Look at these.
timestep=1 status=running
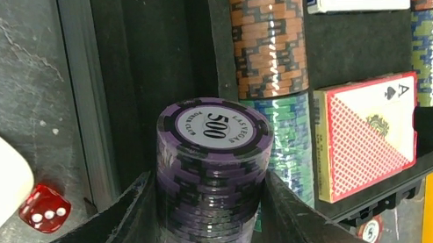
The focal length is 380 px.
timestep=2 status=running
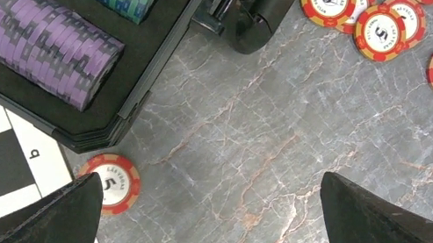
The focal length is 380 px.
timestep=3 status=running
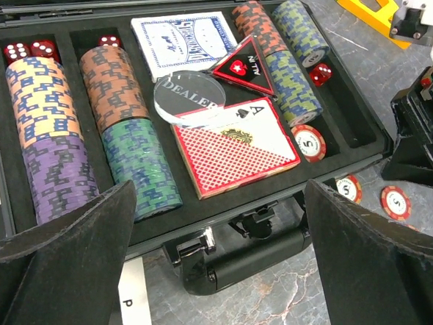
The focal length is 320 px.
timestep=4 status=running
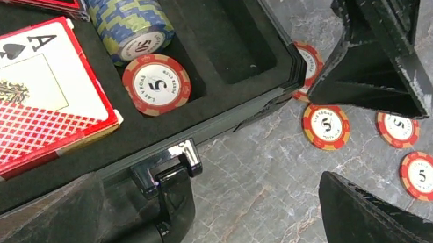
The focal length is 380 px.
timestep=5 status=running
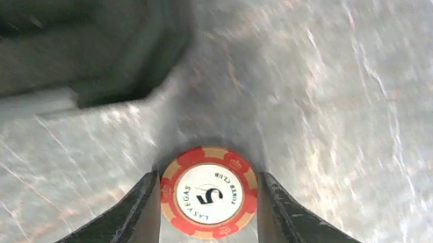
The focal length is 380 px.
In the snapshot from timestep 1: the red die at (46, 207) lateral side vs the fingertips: left
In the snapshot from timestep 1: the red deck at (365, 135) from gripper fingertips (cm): 12.2
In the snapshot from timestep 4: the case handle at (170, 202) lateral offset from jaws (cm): left: 2.3
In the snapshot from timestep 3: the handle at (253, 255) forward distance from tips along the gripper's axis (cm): 1.9
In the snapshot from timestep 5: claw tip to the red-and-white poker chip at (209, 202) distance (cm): 0.7
